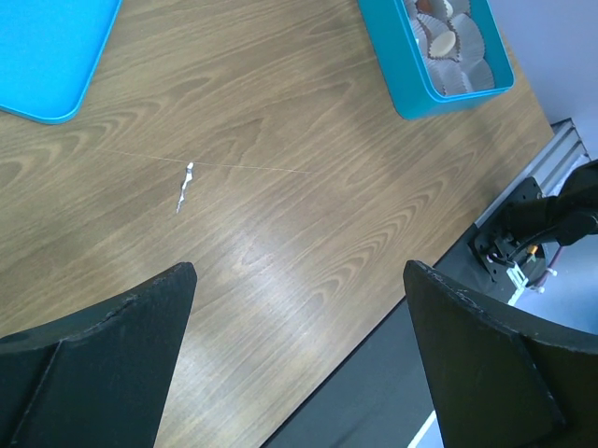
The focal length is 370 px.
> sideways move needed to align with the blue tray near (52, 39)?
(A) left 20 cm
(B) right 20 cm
A
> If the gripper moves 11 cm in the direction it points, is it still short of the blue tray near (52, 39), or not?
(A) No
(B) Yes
B
